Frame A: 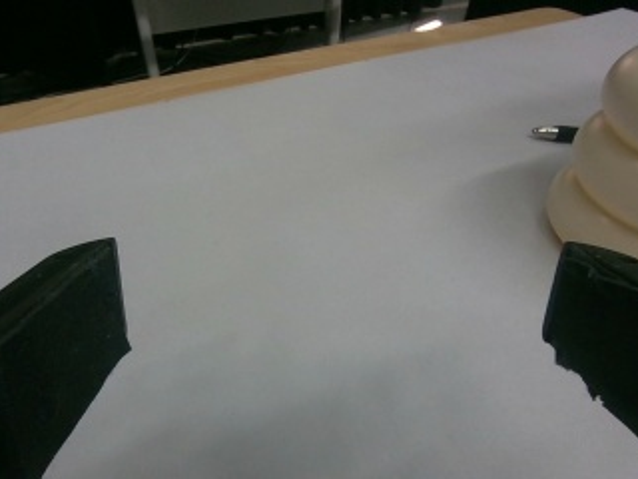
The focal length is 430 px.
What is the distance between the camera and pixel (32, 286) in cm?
Pixel (32, 286) lies at roughly 6.6 cm from the camera.
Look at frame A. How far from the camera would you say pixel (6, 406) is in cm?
The camera's distance to pixel (6, 406) comes out to 5.5 cm.
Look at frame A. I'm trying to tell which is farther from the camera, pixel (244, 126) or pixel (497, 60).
Between pixel (244, 126) and pixel (497, 60), the greater distance from the camera belongs to pixel (497, 60).
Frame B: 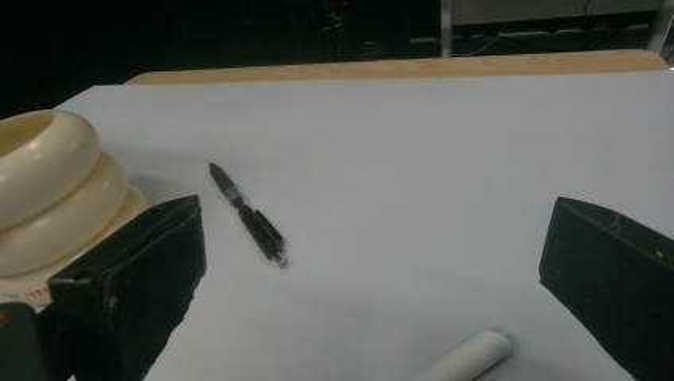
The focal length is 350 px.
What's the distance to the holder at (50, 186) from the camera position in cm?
The estimated depth of the holder at (50, 186) from the camera is 19.3 cm.
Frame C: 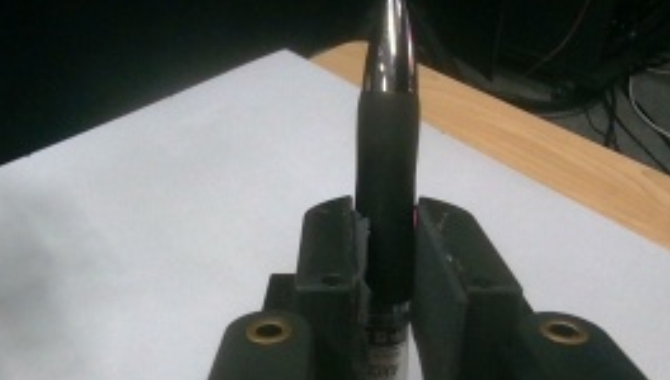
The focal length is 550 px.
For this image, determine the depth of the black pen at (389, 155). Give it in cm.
As far as I can tell, the black pen at (389, 155) is 8.6 cm from the camera.
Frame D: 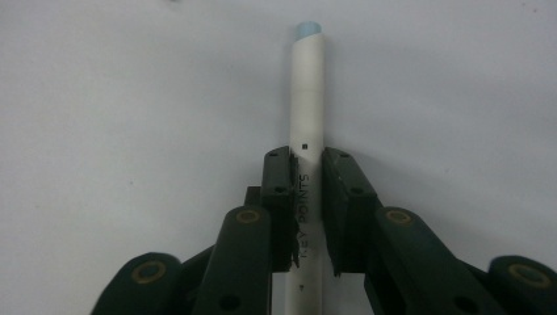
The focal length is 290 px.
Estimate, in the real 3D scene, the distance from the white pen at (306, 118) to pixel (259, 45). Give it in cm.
Pixel (259, 45) lies at a distance from the white pen at (306, 118) of about 4.8 cm.
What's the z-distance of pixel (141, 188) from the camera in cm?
In this image, the depth of pixel (141, 188) is roughly 11.4 cm.
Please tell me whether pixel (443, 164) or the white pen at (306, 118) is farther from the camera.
Given pixel (443, 164) and the white pen at (306, 118), the farther one from the lens is pixel (443, 164).
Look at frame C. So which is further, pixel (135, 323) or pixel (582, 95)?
For pixel (135, 323) versus pixel (582, 95), the deeper object is pixel (582, 95).
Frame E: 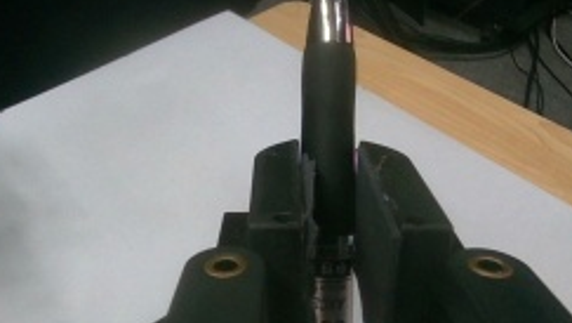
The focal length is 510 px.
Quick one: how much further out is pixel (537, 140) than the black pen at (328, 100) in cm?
From the camera, pixel (537, 140) is more distant than the black pen at (328, 100) by 32.8 cm.
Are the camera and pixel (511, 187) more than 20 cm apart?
Yep.
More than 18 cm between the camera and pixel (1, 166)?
Yep.
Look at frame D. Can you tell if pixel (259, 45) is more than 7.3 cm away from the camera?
Yep.
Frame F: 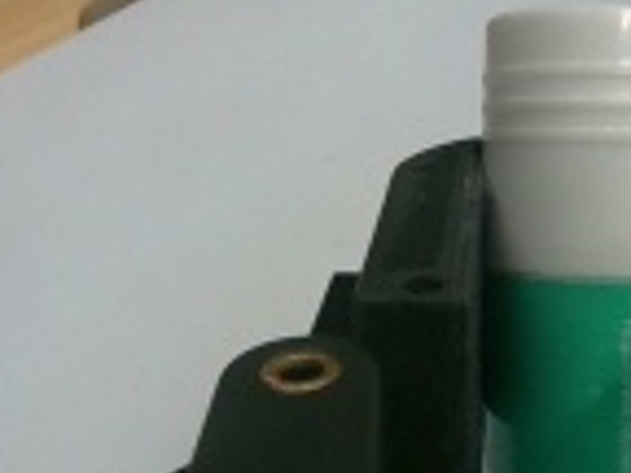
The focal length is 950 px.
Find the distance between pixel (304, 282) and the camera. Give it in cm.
From where the picture was taken, pixel (304, 282) is about 31.3 cm away.
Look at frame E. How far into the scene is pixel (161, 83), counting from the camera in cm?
Looking through the camera, pixel (161, 83) is about 46.4 cm away.
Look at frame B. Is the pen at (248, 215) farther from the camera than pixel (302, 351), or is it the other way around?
Of the pen at (248, 215) and pixel (302, 351), the one sitting further away is the pen at (248, 215).
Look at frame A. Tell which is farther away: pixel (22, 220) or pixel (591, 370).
From the camera's viewpoint, the farther of pixel (22, 220) and pixel (591, 370) is pixel (22, 220).
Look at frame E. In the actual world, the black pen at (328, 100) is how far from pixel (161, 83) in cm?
The Euclidean distance from the black pen at (328, 100) to pixel (161, 83) measures 40.0 cm.
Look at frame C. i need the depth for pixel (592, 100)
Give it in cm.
Relative to the camera, pixel (592, 100) sits at a depth of 161.2 cm.
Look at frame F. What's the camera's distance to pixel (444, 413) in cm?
The image puts pixel (444, 413) at a depth of 7.4 cm.
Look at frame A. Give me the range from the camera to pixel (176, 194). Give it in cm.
In camera coordinates, pixel (176, 194) has a depth of 26.9 cm.
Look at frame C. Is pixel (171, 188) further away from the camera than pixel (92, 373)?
Yep.
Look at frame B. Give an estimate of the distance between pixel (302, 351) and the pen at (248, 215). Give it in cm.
Pixel (302, 351) and the pen at (248, 215) are 10.7 cm apart.
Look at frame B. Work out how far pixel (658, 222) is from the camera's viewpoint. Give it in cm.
Seen from the camera, pixel (658, 222) lies at a depth of 18.3 cm.
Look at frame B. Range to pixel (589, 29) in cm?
The camera is separated from pixel (589, 29) by 163.4 cm.
